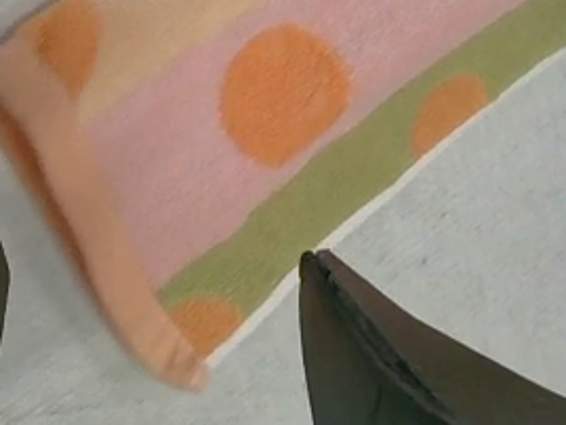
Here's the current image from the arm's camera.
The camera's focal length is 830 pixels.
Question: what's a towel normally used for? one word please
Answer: drying

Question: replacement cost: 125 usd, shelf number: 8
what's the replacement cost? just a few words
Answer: 125 usd

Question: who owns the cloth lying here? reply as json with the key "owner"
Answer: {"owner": "can't tell from the photo"}

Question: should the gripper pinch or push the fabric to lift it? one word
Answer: pinch

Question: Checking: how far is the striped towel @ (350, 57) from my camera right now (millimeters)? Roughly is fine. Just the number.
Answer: 282

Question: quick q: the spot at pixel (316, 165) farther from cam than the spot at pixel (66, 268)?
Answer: yes

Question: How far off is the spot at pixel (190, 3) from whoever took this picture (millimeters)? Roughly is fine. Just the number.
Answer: 238

